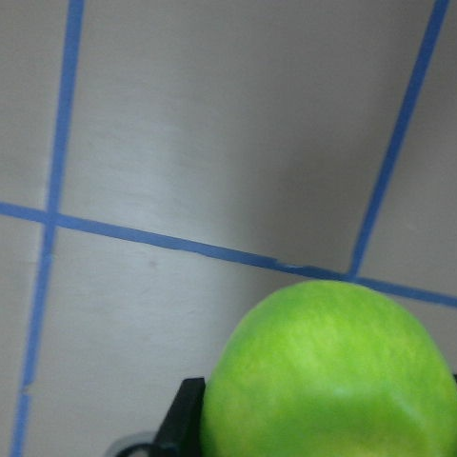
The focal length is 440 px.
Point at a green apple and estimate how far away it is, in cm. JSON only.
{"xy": [328, 370], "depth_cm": 11.3}
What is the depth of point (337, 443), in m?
0.110
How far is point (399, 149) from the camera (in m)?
0.338
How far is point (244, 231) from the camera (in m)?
0.348
